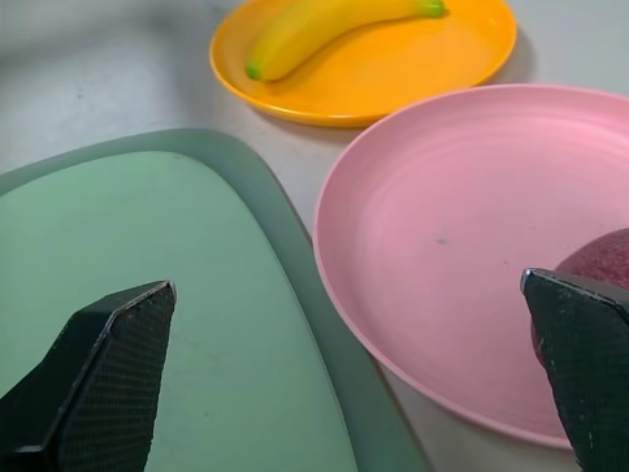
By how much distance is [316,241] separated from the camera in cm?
21.6

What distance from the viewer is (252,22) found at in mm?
384

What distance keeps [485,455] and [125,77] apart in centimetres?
34.5

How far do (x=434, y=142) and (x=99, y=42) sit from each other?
302 millimetres

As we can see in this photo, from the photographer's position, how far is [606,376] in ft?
0.246

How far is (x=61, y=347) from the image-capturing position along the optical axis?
0.069m

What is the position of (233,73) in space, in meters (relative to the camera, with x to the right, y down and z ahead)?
(-0.054, -0.108, 0.346)

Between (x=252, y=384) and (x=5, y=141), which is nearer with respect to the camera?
(x=252, y=384)

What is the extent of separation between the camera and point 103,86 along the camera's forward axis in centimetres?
37.3

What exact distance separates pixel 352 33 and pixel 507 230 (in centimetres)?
21.5

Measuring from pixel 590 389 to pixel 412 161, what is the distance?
0.668 feet

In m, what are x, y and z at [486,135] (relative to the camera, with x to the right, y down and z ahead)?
(0.093, -0.054, 0.282)

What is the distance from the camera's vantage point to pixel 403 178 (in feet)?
0.872

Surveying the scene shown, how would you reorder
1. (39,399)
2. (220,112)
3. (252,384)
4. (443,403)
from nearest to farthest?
(39,399) → (443,403) → (252,384) → (220,112)

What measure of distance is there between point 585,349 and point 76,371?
76mm

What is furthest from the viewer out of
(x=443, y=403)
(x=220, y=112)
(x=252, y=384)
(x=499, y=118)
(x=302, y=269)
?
(x=220, y=112)

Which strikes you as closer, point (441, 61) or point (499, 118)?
point (499, 118)

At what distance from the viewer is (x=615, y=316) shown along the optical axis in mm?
74

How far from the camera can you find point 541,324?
0.097 meters

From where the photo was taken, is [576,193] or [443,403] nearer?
[443,403]

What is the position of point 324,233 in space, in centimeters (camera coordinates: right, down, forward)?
(0.4, -0.1, 22.6)

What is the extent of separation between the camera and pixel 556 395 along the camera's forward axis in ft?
0.296

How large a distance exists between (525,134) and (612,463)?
235 millimetres
